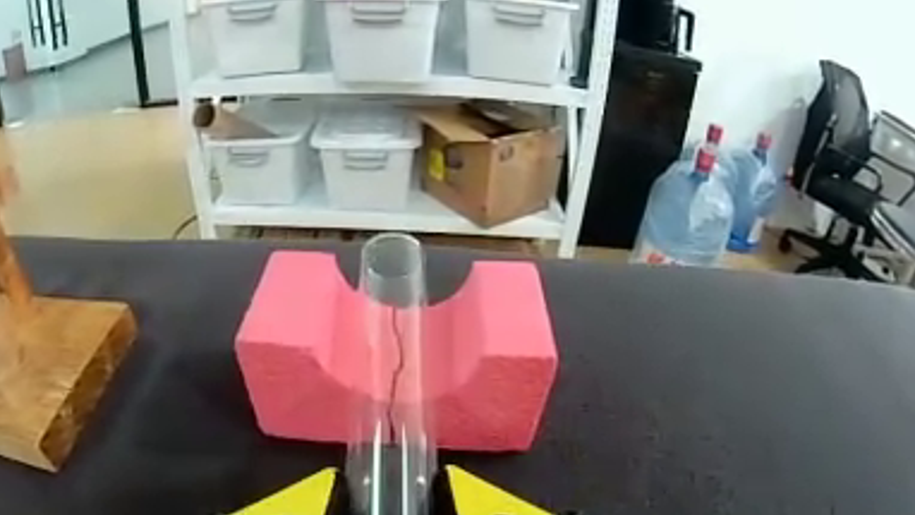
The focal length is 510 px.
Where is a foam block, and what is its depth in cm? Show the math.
Pixel: (485, 360)
Opposite edges: (235, 344), (555, 359)
Apparent size = sqrt((555 - 235)^2 + (359 - 344)^2) = 320 px
Physical size: about 7.9 cm
Depth = focal length * physical size / apparent size = 510 * 7.9 / 320 = 12.6 cm
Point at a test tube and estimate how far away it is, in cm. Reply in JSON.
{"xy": [389, 425], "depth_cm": 11.3}
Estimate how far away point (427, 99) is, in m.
1.54
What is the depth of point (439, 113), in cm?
137.1
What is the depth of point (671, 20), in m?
1.29
